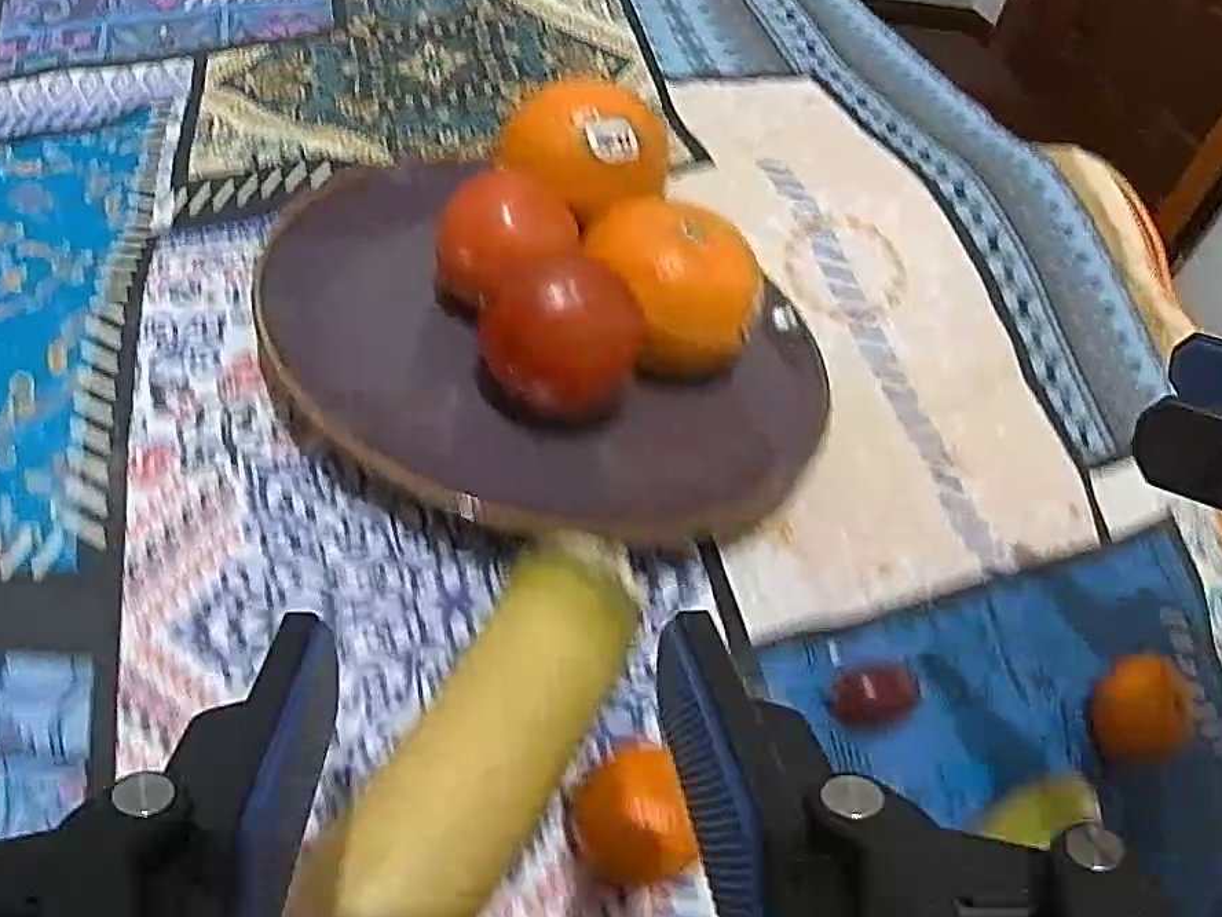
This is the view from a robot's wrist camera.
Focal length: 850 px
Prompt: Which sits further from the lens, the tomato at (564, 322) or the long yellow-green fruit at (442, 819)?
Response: That's the tomato.

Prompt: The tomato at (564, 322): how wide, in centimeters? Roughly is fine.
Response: I'd estimate 4 centimeters.

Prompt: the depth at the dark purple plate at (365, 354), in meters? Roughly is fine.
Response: I'd estimate 0.26 meters.

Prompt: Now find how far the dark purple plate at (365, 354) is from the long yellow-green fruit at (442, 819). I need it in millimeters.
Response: 145 millimeters

